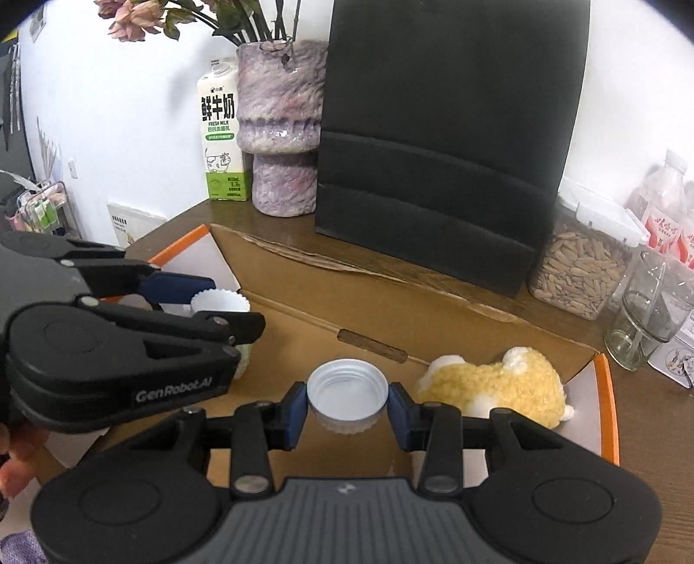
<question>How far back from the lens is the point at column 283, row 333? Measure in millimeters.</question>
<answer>266</answer>
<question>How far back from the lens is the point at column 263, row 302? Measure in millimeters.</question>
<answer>288</answer>
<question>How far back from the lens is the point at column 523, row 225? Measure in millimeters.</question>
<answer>274</answer>
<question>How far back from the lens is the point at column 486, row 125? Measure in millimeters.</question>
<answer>237</answer>
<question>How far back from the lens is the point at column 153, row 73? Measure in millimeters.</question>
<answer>480</answer>
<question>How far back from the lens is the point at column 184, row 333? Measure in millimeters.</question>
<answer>112</answer>
